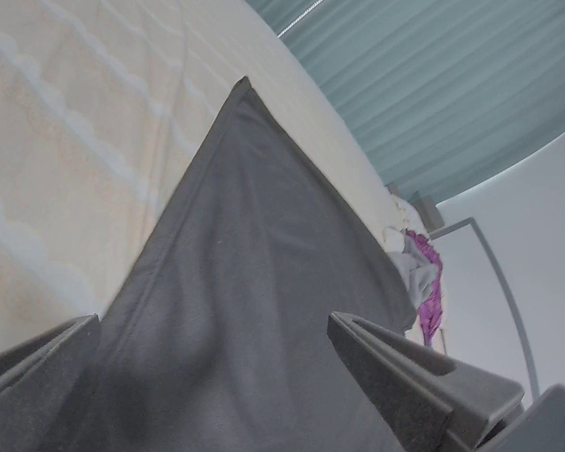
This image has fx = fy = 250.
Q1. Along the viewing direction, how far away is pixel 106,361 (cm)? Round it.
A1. 8 cm

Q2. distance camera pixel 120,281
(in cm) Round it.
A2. 11 cm

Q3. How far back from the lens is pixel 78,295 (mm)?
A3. 90 mm

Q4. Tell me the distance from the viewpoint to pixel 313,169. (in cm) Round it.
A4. 40 cm

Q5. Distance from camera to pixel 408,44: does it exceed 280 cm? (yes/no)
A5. No

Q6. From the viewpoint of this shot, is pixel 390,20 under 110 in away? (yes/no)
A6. Yes

